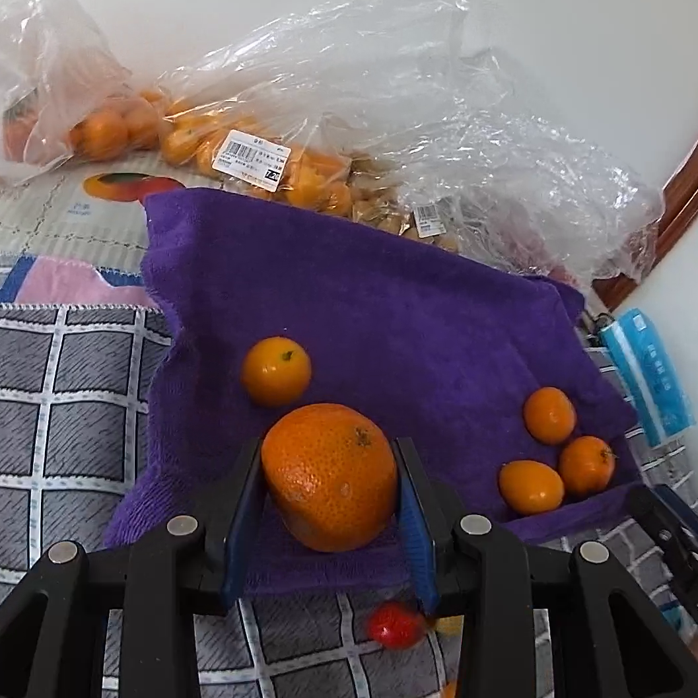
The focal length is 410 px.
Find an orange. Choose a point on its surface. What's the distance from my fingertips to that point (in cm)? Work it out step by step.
Where the fingertips would meet: at (326, 451), depth ≈ 13.1 cm
Orange: at (330, 473), depth ≈ 9.4 cm
Forward = object depth - fingertip depth = 9.4 - 13.1 = -3.7 cm
Right of the fingertips ≈ 0.1 cm
Down from the fingertips ≈ -0.4 cm
Straight-line distance = √(forward² + right² + down²) = √((-3.7)² + 0.1² + (-0.4)²) = 3.7 cm
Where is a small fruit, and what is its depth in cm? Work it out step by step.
Location: (277, 370)
Edge pixels: (241, 372), (311, 372)
Size in the image = 311 - 241 = 70 px
True size ≈ 3.0 cm
Depth = focal length · true size / size in the image = 410 · 3.0 / 70 = 17.6 cm
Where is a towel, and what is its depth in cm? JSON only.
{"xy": [400, 316], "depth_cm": 27.2}
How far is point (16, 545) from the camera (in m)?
0.103
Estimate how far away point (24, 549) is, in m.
0.104
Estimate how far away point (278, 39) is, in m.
0.240
